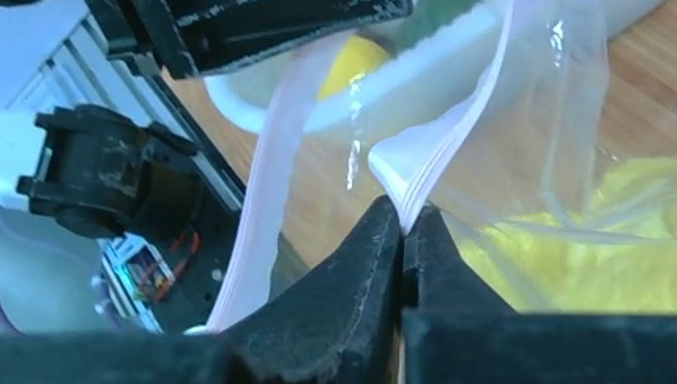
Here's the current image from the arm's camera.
Along the camera's viewing axis, pixel (341, 203) is 538 mm out.
Going straight from pixel (622, 108) to pixel (103, 173) covers 365 mm.
Comparing pixel (622, 108) and pixel (325, 359), the more distant object is pixel (622, 108).
Looking through the camera, pixel (152, 155) is about 568 mm away.
